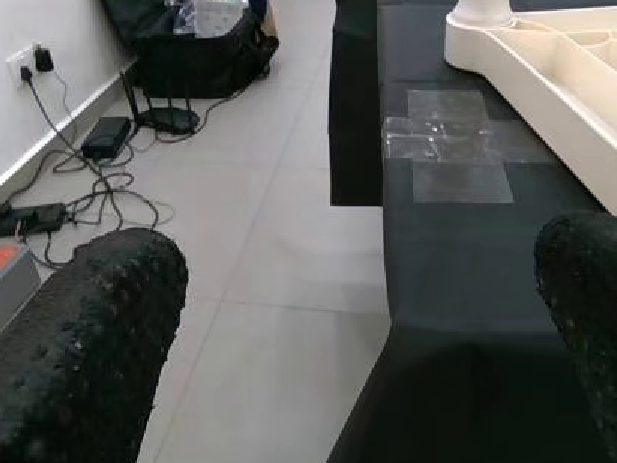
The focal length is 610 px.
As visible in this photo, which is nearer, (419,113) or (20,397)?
(20,397)

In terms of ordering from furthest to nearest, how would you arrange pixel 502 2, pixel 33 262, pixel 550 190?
pixel 33 262 → pixel 502 2 → pixel 550 190

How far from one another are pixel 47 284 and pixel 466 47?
46.3 centimetres

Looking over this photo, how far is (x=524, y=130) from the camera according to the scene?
414mm

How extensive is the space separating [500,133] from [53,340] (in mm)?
385

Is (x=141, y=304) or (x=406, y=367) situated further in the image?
(x=406, y=367)

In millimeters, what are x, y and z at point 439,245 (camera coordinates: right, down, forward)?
(67, 7, 316)

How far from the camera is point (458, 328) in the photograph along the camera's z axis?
0.268 m

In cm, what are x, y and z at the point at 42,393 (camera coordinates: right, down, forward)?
(-2.7, 1.6, 6.4)

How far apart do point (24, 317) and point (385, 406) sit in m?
0.216

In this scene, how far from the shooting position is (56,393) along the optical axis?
0.065 meters

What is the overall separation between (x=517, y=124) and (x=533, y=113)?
0.61 inches

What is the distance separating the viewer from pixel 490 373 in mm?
263

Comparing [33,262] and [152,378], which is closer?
[152,378]

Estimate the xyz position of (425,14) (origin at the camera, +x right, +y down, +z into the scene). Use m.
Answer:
(0.121, -0.226, 0.618)

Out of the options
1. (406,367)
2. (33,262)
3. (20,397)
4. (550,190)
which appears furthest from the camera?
(33,262)

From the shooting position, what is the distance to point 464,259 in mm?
306

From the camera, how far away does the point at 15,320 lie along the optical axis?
0.073 m

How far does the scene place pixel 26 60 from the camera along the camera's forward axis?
157.3cm

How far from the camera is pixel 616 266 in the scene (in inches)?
3.19

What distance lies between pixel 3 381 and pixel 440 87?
17.69 inches

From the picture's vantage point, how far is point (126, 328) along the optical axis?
3.15 inches

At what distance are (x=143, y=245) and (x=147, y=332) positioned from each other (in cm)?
1.3
